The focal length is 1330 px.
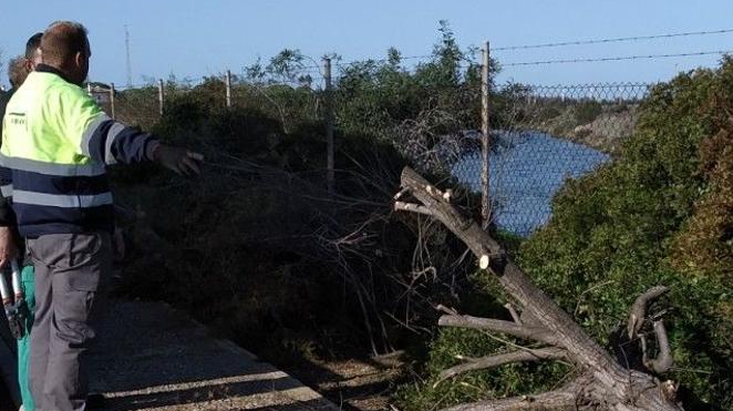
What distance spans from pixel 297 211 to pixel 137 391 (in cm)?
211

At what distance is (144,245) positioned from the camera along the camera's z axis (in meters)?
11.6

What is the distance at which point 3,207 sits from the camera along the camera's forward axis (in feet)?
22.3

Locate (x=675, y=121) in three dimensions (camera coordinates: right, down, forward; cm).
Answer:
(176, -48, 761)

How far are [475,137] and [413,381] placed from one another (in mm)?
2629

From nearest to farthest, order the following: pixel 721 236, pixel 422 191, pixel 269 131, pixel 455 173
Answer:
pixel 422 191 < pixel 721 236 < pixel 455 173 < pixel 269 131

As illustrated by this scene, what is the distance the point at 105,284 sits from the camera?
6486mm

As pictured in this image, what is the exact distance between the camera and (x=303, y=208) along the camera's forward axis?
9.55 m

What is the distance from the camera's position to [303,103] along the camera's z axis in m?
13.5

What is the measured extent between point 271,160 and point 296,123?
49.6 inches

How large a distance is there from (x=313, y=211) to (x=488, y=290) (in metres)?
2.19

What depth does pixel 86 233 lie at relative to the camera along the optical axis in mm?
6305

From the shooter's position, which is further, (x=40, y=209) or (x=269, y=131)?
(x=269, y=131)

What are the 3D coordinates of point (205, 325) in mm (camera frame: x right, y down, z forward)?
(-1221, 906, 10004)

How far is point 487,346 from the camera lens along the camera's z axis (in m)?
6.68

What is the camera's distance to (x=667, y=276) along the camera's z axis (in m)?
6.51

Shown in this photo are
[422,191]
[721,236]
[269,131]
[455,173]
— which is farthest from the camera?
[269,131]

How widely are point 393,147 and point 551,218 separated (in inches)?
107

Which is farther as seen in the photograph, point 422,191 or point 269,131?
point 269,131

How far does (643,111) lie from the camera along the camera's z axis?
8106 millimetres

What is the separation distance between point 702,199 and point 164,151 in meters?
3.00

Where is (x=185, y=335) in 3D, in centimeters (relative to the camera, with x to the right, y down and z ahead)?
(-134, 96, 976)

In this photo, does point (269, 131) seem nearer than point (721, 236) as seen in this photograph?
No
